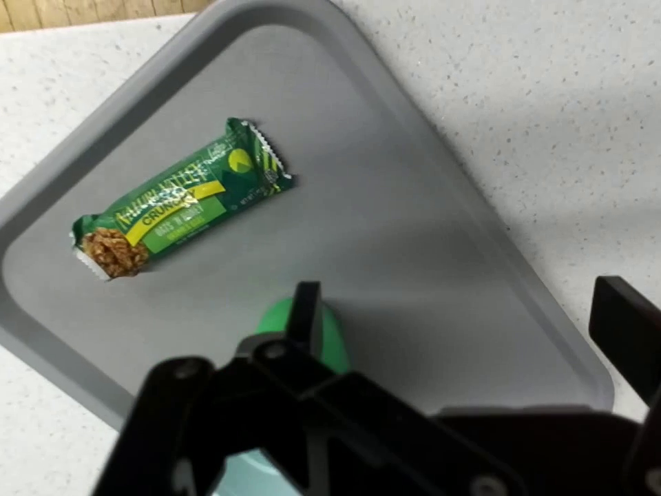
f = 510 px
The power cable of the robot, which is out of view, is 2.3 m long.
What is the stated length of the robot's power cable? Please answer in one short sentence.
The power cable is 2.3 m long.

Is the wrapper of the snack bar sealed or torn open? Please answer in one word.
Sealed

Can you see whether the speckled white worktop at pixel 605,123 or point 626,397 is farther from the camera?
point 626,397

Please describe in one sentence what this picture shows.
A Nature Valley Crunchy bar lies on a grey tray upon a speckled white surface, with a black gripper in the foreground partly covering a rounded green object.

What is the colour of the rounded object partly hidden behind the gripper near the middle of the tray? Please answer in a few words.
Bright green

